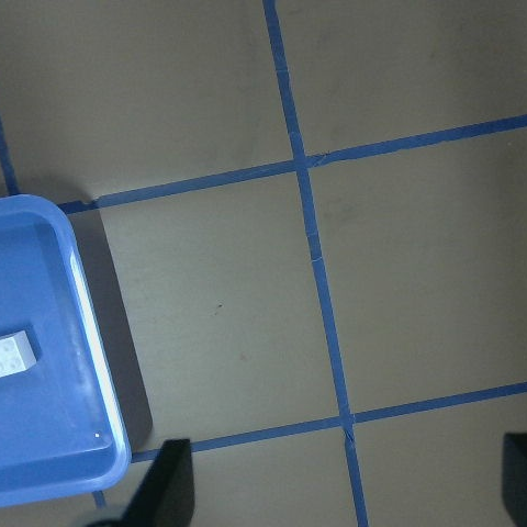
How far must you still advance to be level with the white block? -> Still 27.2 centimetres.
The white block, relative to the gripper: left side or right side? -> I'm going with left.
